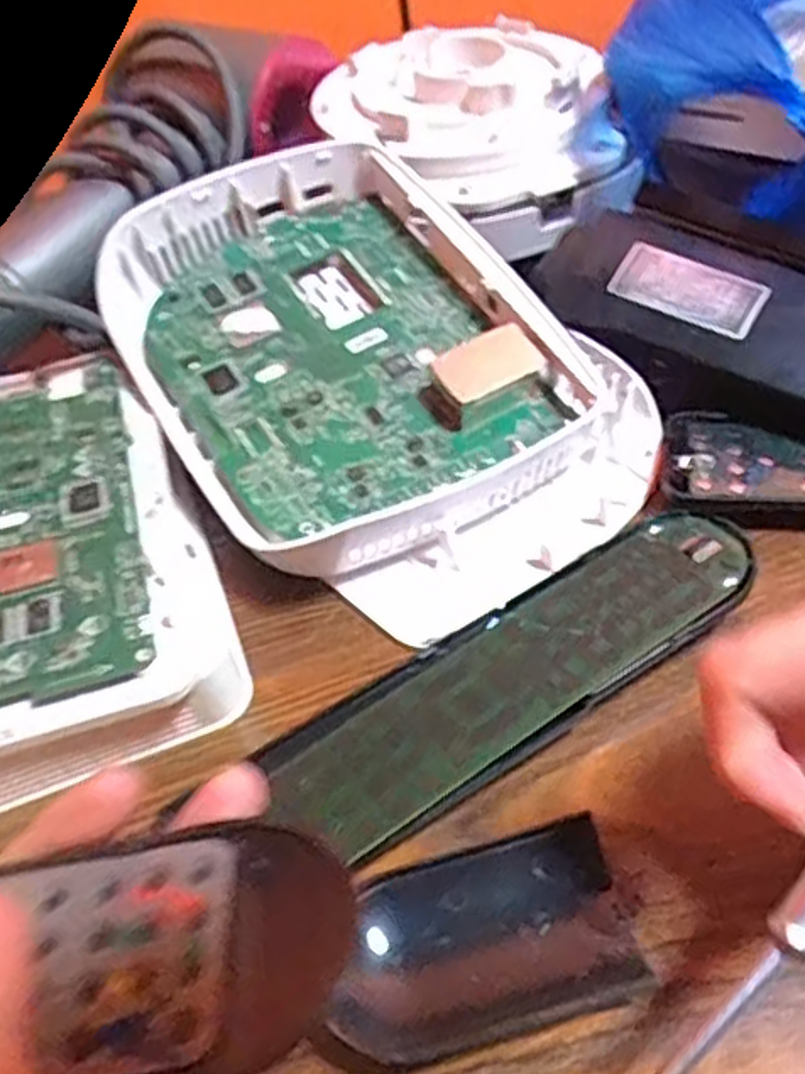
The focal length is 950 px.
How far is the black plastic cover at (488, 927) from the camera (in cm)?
23.6
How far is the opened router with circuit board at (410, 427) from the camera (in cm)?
34.9
